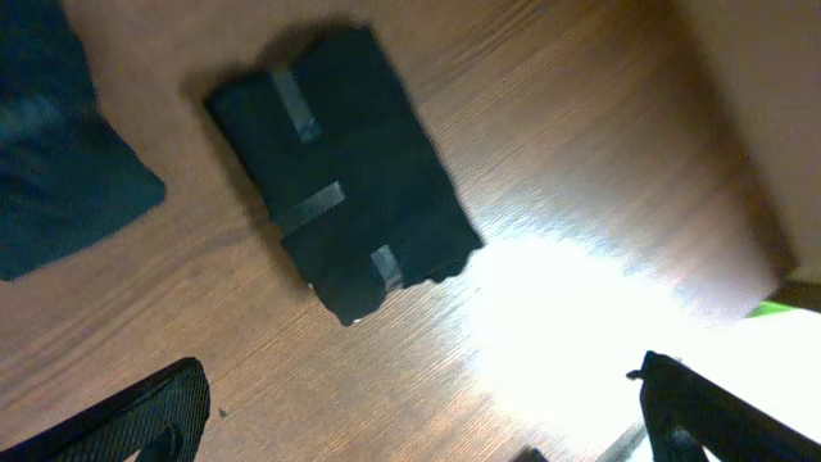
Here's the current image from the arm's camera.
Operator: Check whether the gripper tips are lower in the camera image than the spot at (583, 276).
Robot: yes
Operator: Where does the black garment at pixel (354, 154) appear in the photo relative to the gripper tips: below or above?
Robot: above
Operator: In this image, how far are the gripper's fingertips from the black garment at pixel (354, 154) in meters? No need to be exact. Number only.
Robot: 0.19
